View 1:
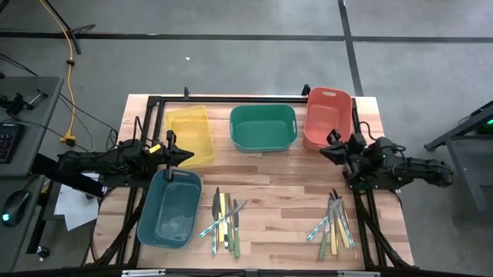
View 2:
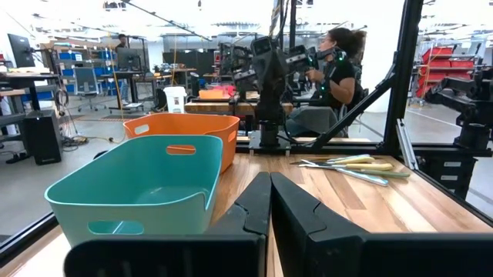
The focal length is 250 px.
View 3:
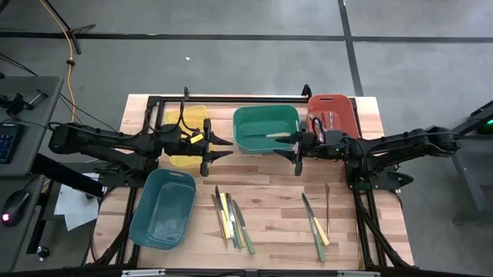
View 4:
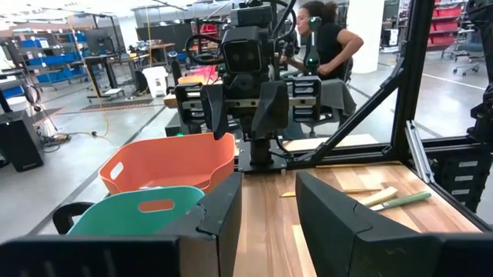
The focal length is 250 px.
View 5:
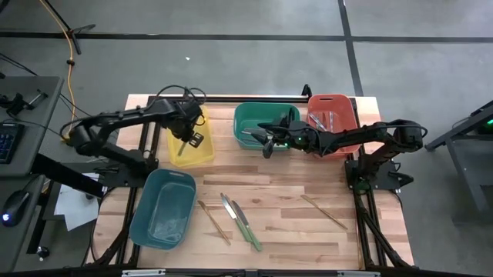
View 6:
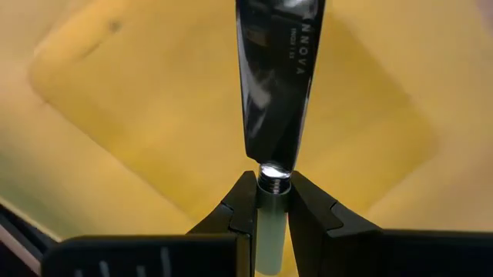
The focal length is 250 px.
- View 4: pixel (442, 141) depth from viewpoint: 2 feet
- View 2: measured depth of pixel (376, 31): 15 feet
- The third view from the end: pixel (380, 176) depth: 2 feet
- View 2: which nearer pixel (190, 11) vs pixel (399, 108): Pixel (399, 108)
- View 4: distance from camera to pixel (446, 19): 17 feet
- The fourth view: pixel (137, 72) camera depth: 16 feet
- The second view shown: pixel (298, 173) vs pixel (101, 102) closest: Pixel (298, 173)
